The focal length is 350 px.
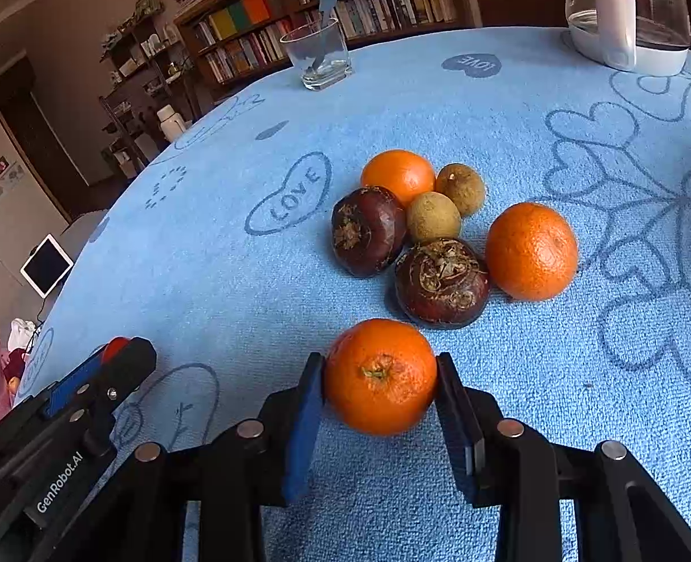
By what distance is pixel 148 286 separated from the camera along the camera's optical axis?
0.24m

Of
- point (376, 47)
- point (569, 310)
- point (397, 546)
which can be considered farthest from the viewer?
point (376, 47)

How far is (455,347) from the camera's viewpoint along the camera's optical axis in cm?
13.4

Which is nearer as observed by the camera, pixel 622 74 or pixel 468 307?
pixel 468 307

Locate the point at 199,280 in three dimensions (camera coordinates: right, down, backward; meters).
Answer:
(-0.097, 0.000, -0.219)

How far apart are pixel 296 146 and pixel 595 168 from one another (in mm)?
229

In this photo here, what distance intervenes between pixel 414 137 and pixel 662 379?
213 mm

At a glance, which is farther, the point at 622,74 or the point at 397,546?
the point at 622,74

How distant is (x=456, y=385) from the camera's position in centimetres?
9.4

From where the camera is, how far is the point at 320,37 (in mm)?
326

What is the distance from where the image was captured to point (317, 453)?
127 mm

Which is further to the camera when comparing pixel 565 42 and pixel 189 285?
pixel 565 42

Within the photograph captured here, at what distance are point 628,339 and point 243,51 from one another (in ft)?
7.30

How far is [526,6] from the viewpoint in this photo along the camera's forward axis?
1091mm

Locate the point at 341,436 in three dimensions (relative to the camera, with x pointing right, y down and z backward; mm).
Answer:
(-3, 60, -128)

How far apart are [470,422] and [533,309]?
75 millimetres

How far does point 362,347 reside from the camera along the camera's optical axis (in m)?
0.11

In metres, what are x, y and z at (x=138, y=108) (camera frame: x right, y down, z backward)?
(-1.220, -0.972, -1.587)

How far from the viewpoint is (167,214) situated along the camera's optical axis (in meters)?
0.29

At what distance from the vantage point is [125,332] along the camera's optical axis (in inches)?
8.51

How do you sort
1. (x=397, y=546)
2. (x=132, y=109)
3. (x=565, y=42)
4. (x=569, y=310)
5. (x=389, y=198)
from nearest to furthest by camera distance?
(x=397, y=546) < (x=569, y=310) < (x=389, y=198) < (x=565, y=42) < (x=132, y=109)

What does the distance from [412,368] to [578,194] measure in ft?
0.45

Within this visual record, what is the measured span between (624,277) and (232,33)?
2.23m
